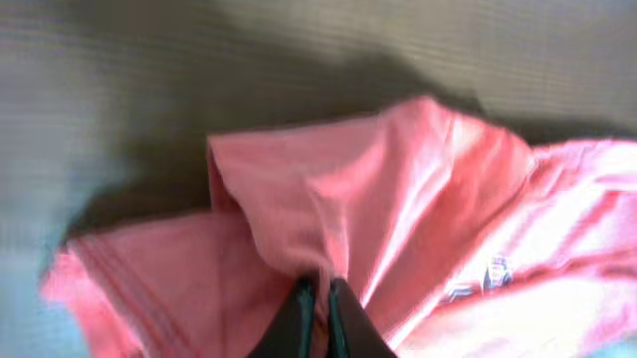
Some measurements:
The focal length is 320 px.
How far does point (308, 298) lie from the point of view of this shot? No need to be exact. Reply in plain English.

Close to 79 millimetres.

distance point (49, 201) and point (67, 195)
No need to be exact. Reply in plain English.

About 7 millimetres.

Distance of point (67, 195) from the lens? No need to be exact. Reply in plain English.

The camera is 149 millimetres from point (67, 195).

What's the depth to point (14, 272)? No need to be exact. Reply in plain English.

I'd say 146 millimetres.

